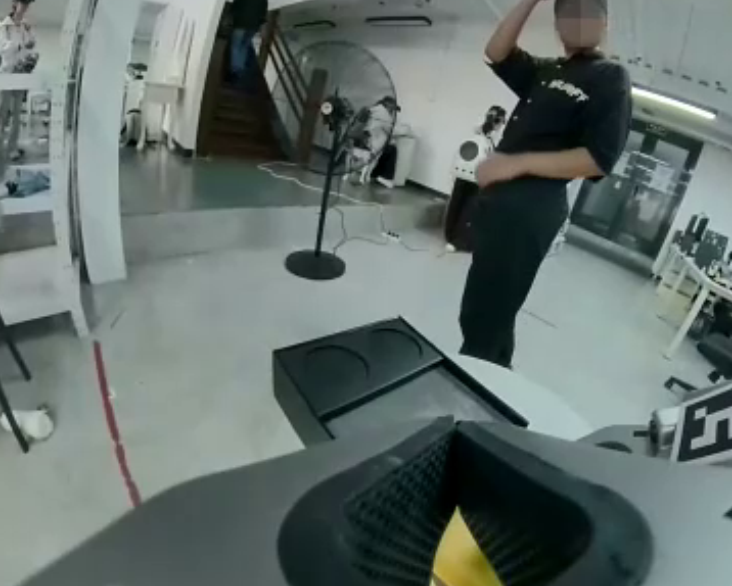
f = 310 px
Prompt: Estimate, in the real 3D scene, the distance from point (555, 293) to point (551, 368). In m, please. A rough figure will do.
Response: Approximately 1.3 m

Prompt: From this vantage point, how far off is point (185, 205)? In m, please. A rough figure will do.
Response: Approximately 2.0 m

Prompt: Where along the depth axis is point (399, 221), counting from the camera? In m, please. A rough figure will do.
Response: Approximately 3.3 m

